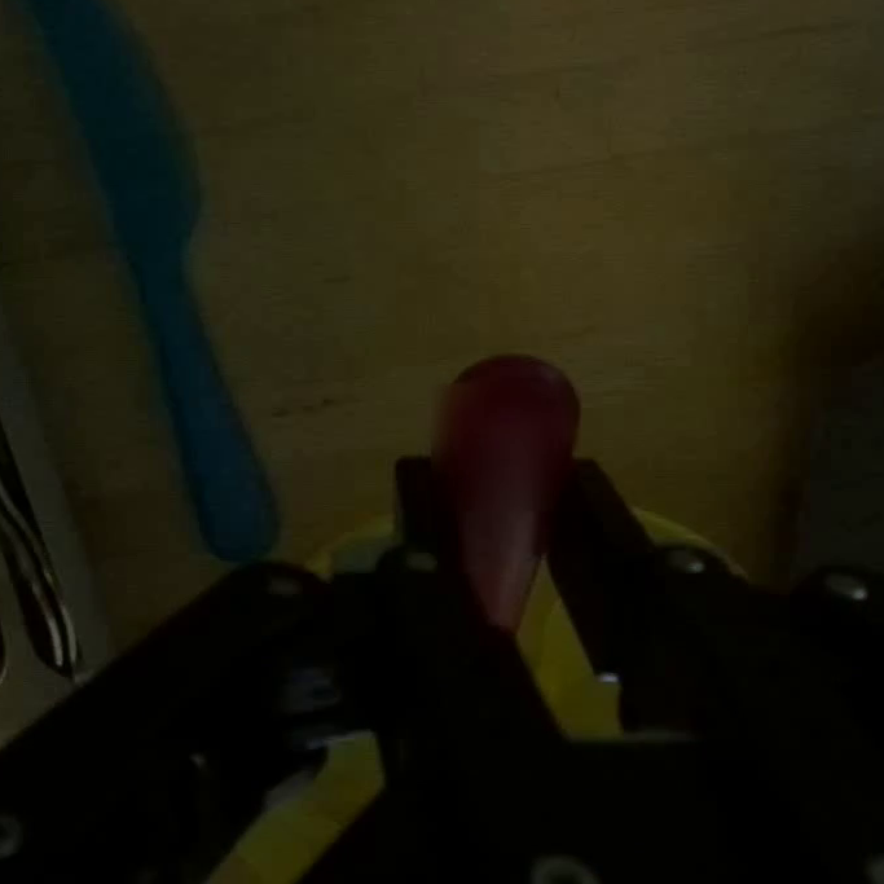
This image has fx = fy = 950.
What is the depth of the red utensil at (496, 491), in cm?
15.4
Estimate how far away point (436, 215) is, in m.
0.240
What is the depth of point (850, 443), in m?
0.256
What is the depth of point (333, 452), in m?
0.269
